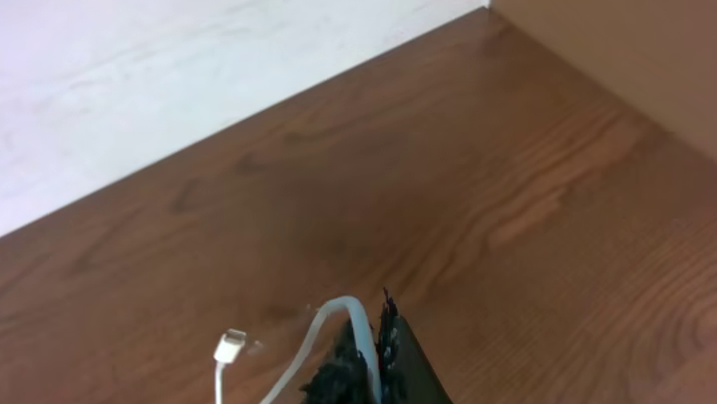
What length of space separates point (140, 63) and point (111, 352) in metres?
0.316

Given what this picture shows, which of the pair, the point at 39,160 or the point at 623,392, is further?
the point at 39,160

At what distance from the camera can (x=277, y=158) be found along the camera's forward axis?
56.5cm

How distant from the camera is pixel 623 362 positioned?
0.380 metres

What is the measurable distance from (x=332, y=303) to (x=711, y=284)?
36.7 cm

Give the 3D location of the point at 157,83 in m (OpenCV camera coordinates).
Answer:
(-0.239, -0.142, 0.517)

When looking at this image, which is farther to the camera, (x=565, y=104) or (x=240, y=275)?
(x=565, y=104)

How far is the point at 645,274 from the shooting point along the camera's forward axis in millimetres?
420

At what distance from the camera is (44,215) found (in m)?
0.559

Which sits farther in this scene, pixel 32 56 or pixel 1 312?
pixel 1 312

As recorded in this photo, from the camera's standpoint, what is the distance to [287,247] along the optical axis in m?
0.489

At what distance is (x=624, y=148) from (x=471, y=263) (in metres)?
0.242

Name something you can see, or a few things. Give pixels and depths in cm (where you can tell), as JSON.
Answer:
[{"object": "wooden panel", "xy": [664, 44], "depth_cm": 47.1}, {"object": "white cable", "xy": [363, 330]}, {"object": "white wall", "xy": [145, 58], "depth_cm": 49.0}]

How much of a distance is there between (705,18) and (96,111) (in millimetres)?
662

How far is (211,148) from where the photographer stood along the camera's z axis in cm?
58.9

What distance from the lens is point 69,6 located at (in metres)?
0.421

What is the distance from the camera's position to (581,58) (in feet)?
1.893

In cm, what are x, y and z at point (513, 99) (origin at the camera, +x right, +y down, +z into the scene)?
(20.7, -13.7, 57.0)
